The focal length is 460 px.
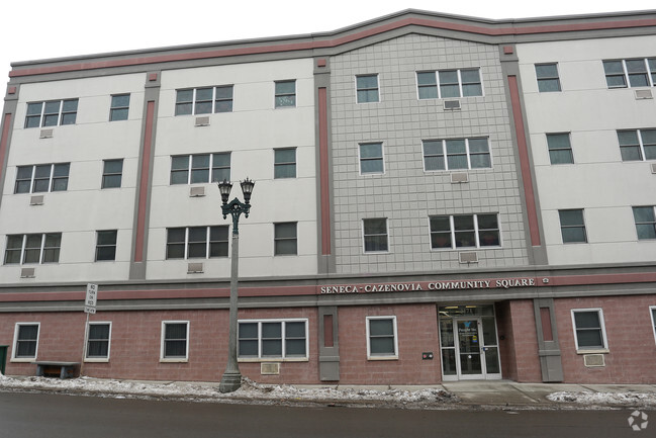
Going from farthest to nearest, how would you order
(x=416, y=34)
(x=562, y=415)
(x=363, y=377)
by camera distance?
(x=416, y=34) → (x=363, y=377) → (x=562, y=415)

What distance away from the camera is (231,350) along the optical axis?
14.3 m

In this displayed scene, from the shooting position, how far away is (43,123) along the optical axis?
68.9 feet

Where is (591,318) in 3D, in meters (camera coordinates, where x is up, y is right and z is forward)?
(-3.54, 9.44, 16.44)

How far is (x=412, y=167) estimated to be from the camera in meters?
18.3

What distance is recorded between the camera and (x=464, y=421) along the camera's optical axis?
33.9 feet

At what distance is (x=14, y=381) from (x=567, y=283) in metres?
19.5

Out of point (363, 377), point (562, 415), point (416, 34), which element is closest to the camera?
point (562, 415)

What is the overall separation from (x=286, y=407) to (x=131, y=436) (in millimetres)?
4562

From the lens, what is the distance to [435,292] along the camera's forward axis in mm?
16906

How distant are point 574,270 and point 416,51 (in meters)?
10.8

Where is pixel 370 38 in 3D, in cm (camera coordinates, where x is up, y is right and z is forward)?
(779, 184, 1989)

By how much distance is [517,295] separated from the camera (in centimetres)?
1655

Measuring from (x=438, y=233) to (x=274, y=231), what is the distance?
6.41 meters

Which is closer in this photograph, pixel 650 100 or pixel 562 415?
pixel 562 415

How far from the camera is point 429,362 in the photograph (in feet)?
53.8

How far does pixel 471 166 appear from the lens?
59.7 ft

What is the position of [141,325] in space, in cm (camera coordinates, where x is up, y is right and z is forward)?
(-414, -729, 1792)

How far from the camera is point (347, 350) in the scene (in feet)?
55.2

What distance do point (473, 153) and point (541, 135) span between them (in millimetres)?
2710

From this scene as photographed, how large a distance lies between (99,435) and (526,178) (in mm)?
15991

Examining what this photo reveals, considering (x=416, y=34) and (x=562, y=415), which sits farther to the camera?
(x=416, y=34)
